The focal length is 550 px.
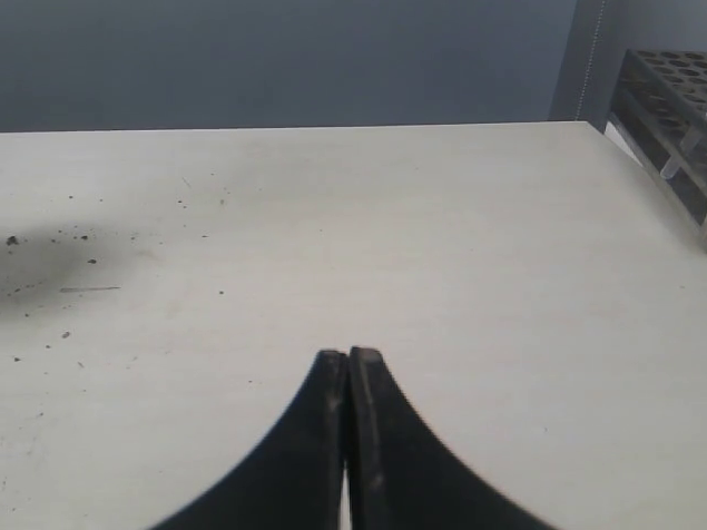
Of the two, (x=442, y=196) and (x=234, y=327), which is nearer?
(x=234, y=327)

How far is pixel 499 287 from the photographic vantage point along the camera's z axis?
437mm

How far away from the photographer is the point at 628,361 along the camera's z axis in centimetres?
38.1

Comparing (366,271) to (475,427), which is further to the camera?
(366,271)

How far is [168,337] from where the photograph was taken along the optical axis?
0.378 metres

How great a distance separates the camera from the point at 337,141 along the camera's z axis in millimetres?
638

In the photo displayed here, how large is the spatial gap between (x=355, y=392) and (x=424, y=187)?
482 mm

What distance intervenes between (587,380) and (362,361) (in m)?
0.302

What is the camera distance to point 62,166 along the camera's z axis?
565 millimetres

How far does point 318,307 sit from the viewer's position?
1.342 feet

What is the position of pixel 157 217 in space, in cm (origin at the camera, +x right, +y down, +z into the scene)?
(-17.8, -4.3, 49.8)

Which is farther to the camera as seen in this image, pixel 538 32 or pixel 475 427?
pixel 538 32

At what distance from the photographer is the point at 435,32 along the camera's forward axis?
3.028 ft

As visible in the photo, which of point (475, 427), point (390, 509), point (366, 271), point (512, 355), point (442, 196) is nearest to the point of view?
point (390, 509)

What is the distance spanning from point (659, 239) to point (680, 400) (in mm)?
194

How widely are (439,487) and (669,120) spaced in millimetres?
637

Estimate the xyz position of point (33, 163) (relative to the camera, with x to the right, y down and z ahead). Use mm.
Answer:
(-330, -105, 567)

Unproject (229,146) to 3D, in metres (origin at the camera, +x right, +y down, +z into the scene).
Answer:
(-0.141, -0.135, 0.622)

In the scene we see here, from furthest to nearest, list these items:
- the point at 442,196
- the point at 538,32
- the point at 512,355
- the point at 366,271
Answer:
the point at 538,32 > the point at 442,196 > the point at 366,271 > the point at 512,355

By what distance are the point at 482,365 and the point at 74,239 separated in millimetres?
345

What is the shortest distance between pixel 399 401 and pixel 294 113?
3.070 feet

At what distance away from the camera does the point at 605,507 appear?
29.7 cm

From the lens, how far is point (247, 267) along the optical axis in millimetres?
443
